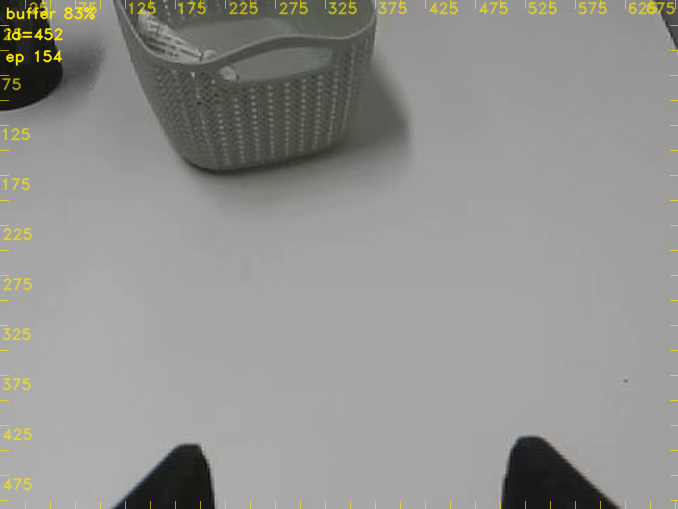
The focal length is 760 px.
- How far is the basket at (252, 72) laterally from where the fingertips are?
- Approximately 2.3 in left.
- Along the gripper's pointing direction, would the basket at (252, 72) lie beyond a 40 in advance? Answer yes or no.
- No.
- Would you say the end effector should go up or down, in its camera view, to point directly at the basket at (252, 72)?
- I'd say up.
